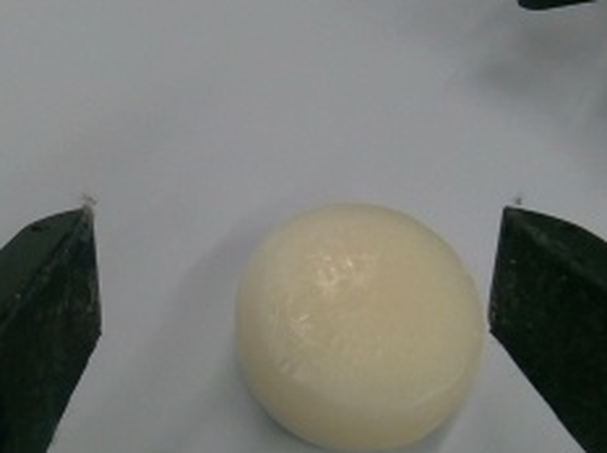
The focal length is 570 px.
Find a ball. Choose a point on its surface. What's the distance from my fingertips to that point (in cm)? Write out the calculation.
Where the fingertips would meet: at (288, 243), depth ≈ 11.2 cm
Ball: at (360, 321), depth ≈ 14.0 cm
Ahead = object depth - fingertip depth = 14.0 - 11.2 = 2.8 cm
Right of the fingertips ≈ 2.1 cm
Down from the fingertips ≈ 2.1 cm
Straight-line distance = √(ahead² + right² + down²) = √(2.8² + 2.1² + 2.1²) = 4.1 cm
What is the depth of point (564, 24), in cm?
26.1
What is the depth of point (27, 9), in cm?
25.9
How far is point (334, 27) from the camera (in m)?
0.256
